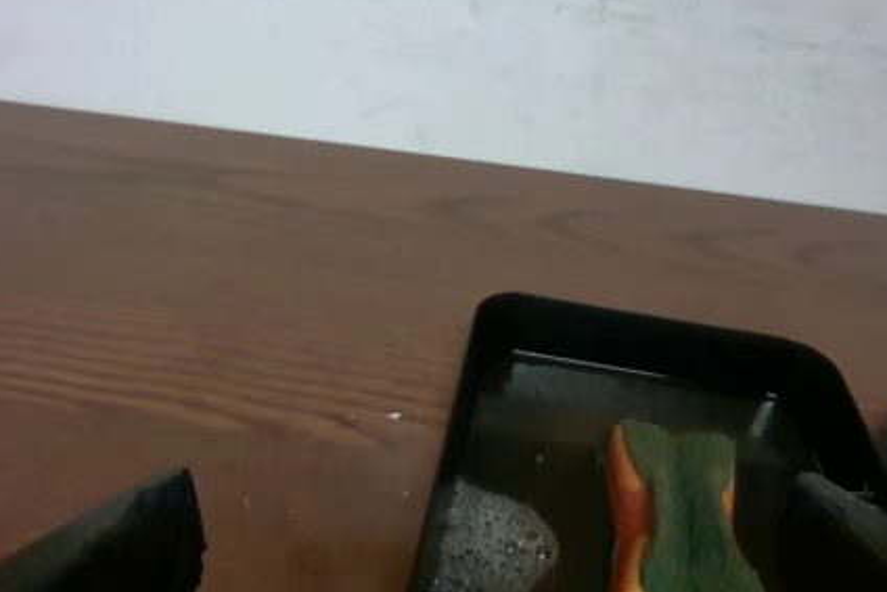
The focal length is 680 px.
> In gripper-forward terms, how far away is the rectangular tray at (572, 367) from the tips? Reply in plain English.
It's 23.9 cm.
> sideways move needed to align with the rectangular tray at (572, 367)? Reply in plain English.
Close to 4.4 cm to the right.
